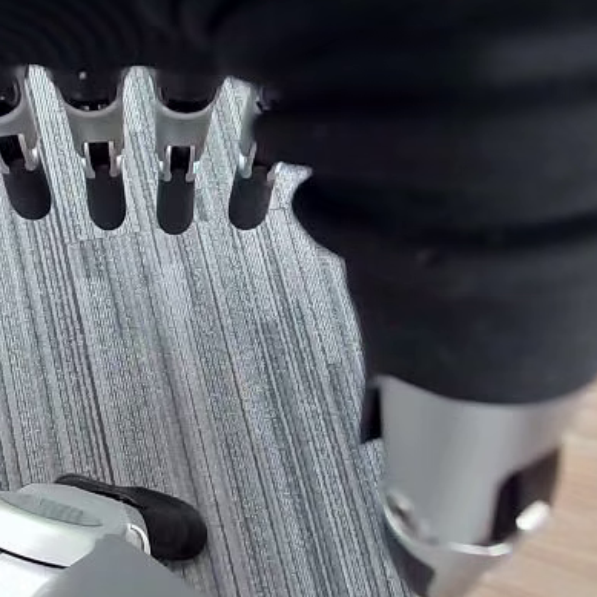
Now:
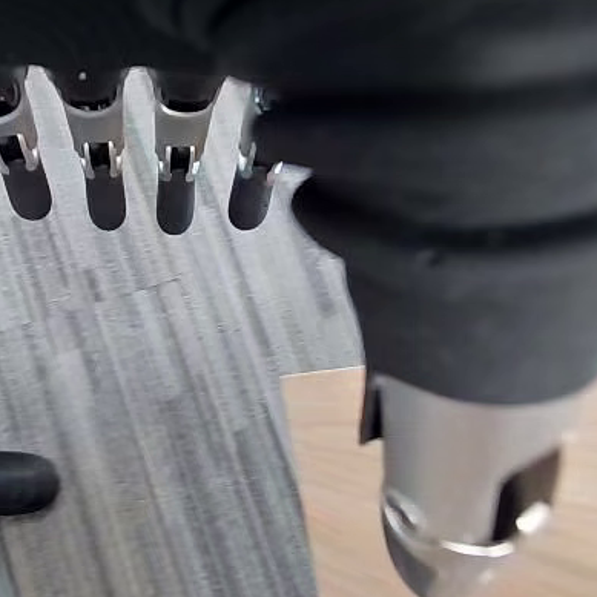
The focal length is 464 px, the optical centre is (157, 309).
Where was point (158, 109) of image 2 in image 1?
on the gripper
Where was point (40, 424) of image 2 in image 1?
[142, 325]
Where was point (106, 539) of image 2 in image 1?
[195, 441]
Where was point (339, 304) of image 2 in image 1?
hidden
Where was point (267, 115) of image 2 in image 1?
on the gripper
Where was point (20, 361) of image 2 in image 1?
[128, 265]
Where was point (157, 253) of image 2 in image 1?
hidden
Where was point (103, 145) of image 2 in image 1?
on the gripper
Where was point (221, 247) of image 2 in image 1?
hidden
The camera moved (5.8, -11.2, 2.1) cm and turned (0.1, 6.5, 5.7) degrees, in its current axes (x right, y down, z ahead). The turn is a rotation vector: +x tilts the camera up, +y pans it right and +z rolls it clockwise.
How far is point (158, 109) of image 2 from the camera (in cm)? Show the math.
Match in image 1: it moves with the camera, so can't triangulate
Depth ≈ 13.4 cm
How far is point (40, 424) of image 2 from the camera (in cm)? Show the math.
Match in image 1: (142, 325)
Lens distortion: small
With the camera's turn undone = (142, 325) rotated by (-0.1, -6.5, -5.7) degrees = (91, 330)
Parallax in y = 330 − 424 = -94 px
Pixels from centre = 330 − 309 = 21 px
Depth = (focal length × move down − pixels from centre × move ahead) / parallax = (464 × (-11.2) − 21 × 2.1) / (-94) = (-5196.8 − 44.1) / (-94) = -5240.9 / (-94) = 55.8 cm
